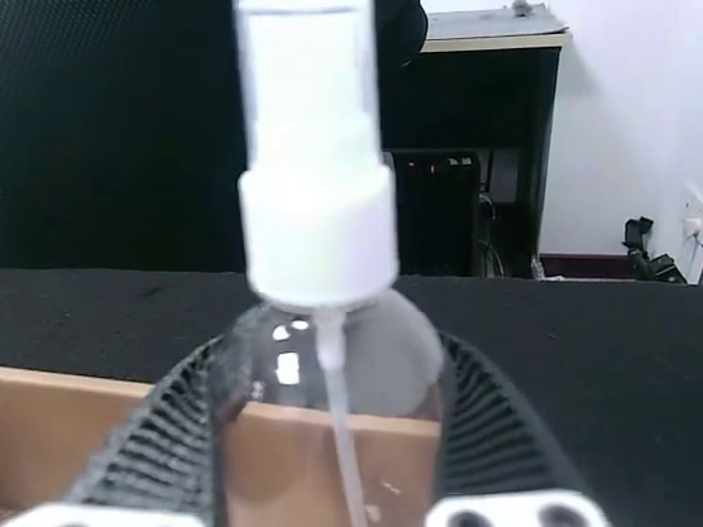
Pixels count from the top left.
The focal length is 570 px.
Depth estimate for point (135, 329), please. Report lengths in meters. No need to be exact. Tell me briefly.
Answer:
I'd say 0.26 m.
Find the depth of point (646, 458). Report lengths in meters. No need to be exact. Tell me briefly.
Answer:
Somewhere near 0.18 m.
Now find how far point (489, 461) is from point (460, 297). Report lengths in meters. No need to be exact. Tell me briefly.
Answer:
~0.18 m
Does point (213, 282) sit beyond the 0.4 m mark from the camera? Return a boolean.
Answer:
false
What's the distance from my viewpoint to point (489, 461)? Report lengths in meters. No need to be exact. Tell me briefly.
Answer:
I'd say 0.09 m.
